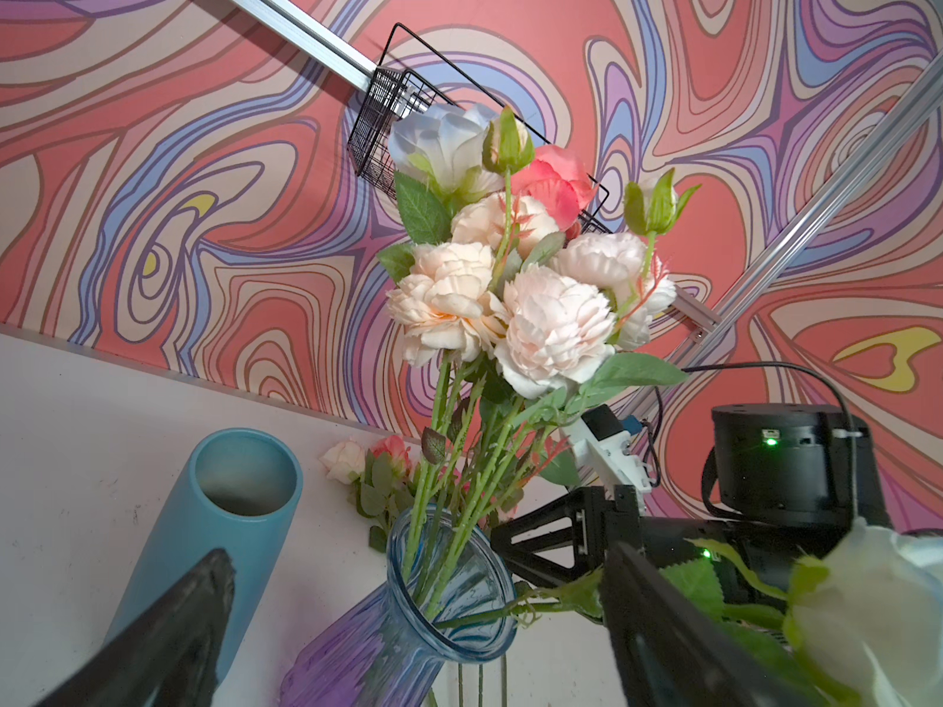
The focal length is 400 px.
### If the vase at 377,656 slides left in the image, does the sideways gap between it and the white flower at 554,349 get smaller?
no

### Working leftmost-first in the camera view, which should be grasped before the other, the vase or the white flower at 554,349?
the vase

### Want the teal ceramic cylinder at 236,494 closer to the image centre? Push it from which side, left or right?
left

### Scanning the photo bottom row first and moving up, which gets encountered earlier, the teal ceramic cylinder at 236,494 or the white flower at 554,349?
the teal ceramic cylinder

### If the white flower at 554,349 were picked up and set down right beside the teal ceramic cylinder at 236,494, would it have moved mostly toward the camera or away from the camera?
away from the camera

